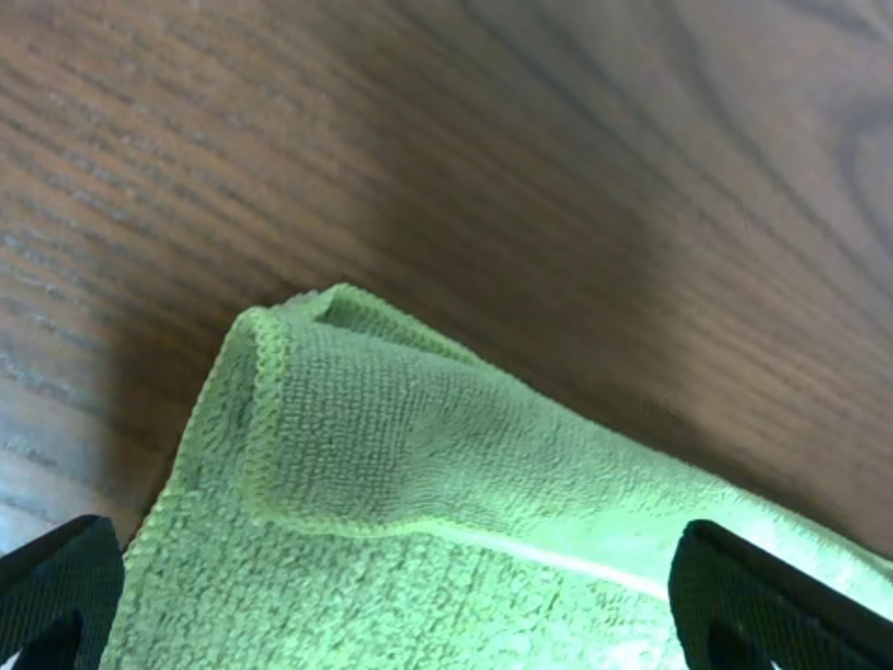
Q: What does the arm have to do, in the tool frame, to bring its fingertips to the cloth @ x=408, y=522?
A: 0.5 cm right; 2.3 cm down; 3.0 cm forward
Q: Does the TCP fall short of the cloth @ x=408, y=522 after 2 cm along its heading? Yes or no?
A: Yes
